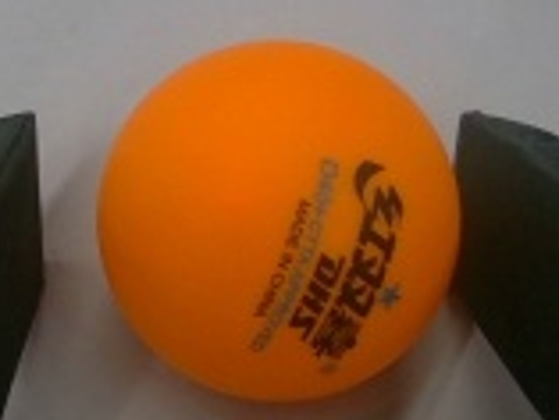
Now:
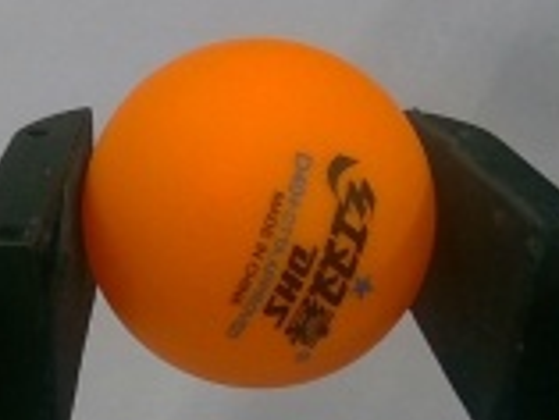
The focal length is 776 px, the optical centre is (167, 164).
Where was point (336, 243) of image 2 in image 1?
moved
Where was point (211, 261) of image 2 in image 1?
moved
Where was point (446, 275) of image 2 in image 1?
on the gripper
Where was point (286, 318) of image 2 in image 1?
moved
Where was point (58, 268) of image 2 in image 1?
on the gripper
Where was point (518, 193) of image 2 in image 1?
on the gripper
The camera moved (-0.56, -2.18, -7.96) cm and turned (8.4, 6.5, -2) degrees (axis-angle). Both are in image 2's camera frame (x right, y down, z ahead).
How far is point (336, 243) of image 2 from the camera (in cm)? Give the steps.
Same point in image 1: it moved, so can't triangulate
Depth ≈ 8.0 cm
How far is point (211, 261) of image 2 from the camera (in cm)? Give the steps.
Same point in image 1: it moved, so can't triangulate
Depth ≈ 8.0 cm
